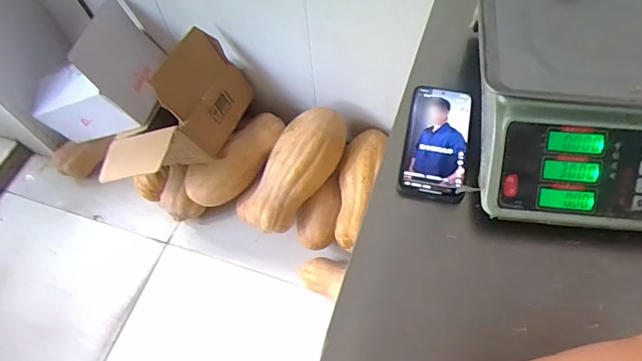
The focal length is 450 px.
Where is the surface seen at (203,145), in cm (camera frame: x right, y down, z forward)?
(-29.8, -9.0, 115.5)

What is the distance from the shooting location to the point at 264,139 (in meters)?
1.239

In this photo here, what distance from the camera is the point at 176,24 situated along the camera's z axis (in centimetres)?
115.7

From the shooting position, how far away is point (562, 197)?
1.535 feet

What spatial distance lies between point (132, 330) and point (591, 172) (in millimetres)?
1225

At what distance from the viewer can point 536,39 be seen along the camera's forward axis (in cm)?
47.5

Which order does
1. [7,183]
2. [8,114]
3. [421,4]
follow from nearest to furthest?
[421,4]
[8,114]
[7,183]

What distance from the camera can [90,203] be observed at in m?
1.432

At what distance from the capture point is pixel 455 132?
0.559m

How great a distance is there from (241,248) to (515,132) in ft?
3.351

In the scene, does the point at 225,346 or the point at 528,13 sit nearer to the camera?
the point at 528,13

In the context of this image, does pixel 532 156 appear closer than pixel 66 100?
Yes

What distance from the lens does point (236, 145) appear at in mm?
1223

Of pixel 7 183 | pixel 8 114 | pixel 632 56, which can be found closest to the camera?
pixel 632 56

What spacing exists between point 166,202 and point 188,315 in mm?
360

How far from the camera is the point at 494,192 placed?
47.8cm

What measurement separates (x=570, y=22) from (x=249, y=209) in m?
0.879

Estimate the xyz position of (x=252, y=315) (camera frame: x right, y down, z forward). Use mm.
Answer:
(-227, 449, 1497)

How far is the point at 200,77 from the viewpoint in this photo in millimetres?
1139

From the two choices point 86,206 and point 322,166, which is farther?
point 86,206

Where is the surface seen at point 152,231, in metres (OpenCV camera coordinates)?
(-0.521, 0.157, 1.406)

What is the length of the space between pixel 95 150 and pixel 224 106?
0.509 metres

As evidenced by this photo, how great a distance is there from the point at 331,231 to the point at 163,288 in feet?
1.743
